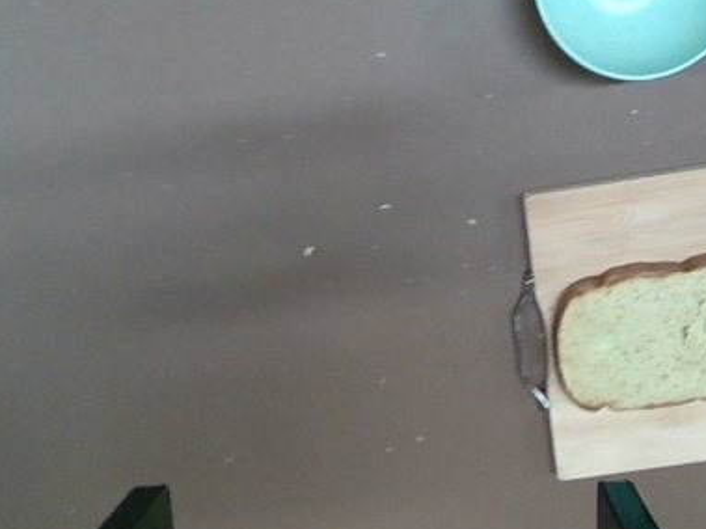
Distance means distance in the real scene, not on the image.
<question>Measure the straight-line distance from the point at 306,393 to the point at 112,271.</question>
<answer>6.9 in</answer>
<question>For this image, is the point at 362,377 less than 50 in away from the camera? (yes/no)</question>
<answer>Yes</answer>
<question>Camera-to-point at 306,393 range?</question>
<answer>23.0 in</answer>
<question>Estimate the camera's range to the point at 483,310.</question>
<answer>21.6 in</answer>
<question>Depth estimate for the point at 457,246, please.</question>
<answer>21.0 in</answer>
